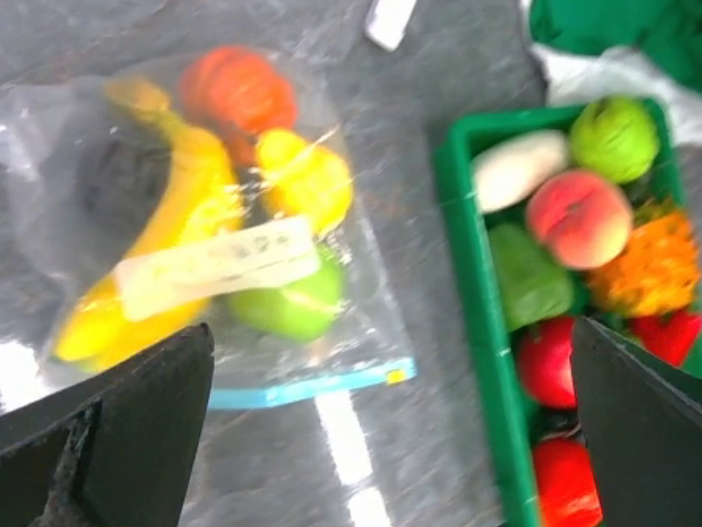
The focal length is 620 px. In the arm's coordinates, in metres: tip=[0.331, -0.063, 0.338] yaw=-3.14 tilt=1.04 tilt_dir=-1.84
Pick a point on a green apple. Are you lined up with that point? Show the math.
Green apple: pixel (298, 311)
Where the gripper would land if it went straight down: (204, 325)
Offset right in the picture ≈ 0.051 m
Offset up in the picture ≈ 0.010 m
Picture right, in the arm's axes = (cos(yaw), sin(yaw)) = (cos(-3.14), sin(-3.14)) = (-1.000, -0.002)
Picture up, in the arm's axes = (-sin(yaw), cos(yaw)) = (0.002, -1.000)
Move = offset right × picture right + offset up × picture up = 0.051 × (-1.000, -0.002) + 0.010 × (0.002, -1.000) = (-0.051, -0.010) m
Goal = tip + move = (0.331, -0.063) + (-0.051, -0.010) = (0.280, -0.073) m
Length of the move = √((-0.051)² + (-0.010)²) = 0.052 m
Lined up (within 0.02 m)? 0.052 ≥ 0.02, so no
